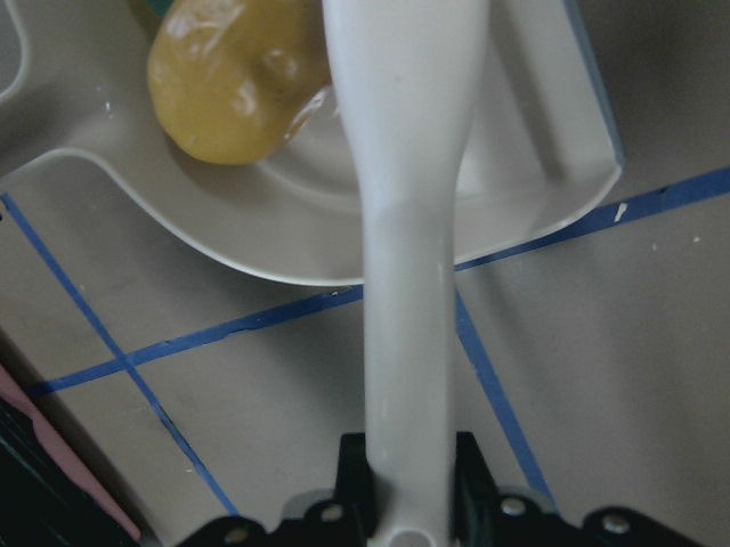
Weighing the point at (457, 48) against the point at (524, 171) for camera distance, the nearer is the point at (457, 48).
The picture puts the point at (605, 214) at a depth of 21.6 cm.
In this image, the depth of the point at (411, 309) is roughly 12.6 cm.
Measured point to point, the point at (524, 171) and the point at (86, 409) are 37.2 cm apart.
